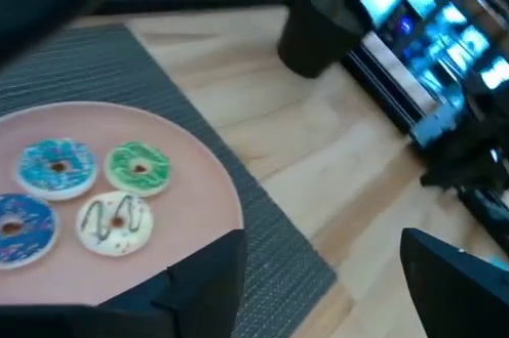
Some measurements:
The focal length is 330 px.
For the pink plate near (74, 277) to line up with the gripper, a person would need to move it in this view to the right.
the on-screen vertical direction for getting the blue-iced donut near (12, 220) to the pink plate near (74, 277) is down
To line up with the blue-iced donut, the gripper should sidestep left.
